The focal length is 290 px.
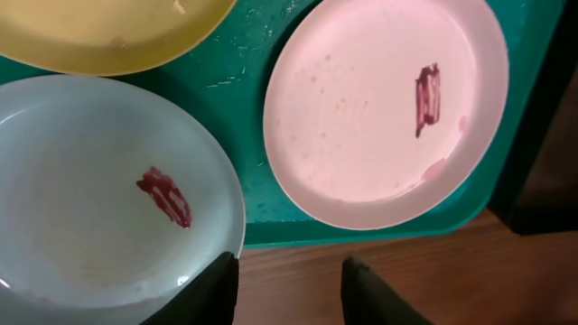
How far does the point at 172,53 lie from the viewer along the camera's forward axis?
0.17 metres

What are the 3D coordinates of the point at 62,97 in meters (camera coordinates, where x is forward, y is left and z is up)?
(0.169, 0.132, 0.039)

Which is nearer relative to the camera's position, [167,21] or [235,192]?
[167,21]

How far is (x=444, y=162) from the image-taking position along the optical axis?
0.826 ft

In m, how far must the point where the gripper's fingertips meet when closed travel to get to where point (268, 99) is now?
0.12

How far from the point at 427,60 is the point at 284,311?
0.26m

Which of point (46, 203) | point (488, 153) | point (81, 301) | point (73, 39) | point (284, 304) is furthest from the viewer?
point (284, 304)

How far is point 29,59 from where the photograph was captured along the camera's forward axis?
5.98 inches

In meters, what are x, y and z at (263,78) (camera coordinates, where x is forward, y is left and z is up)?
(0.199, 0.018, 0.058)

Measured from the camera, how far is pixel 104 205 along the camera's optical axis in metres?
0.20

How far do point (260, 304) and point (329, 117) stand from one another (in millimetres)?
193

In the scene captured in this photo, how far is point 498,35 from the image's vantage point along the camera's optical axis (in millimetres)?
203

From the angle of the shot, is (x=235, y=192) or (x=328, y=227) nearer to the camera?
(x=235, y=192)

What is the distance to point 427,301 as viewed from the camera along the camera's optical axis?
337 millimetres

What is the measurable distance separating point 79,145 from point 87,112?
0.02m

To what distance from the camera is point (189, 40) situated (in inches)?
6.54

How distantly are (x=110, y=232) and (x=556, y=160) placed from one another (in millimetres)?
402

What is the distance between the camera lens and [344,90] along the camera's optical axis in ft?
0.69

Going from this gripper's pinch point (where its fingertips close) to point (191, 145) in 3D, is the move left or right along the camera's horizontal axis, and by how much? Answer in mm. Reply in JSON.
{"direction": "left", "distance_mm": 65}

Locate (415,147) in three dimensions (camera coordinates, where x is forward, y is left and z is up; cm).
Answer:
(24.2, -10.4, 1.3)

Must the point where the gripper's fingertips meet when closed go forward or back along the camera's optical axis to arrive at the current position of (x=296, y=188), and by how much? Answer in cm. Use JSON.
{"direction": "forward", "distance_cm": 13.0}

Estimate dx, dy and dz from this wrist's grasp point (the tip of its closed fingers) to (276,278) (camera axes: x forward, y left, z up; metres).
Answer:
(0.181, 0.012, -0.075)

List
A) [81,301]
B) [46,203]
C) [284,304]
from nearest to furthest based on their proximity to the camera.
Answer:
[46,203], [81,301], [284,304]

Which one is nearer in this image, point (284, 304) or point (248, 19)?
point (248, 19)

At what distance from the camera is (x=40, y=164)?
18.1 cm

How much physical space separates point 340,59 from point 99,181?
182mm

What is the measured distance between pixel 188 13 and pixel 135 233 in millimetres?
151
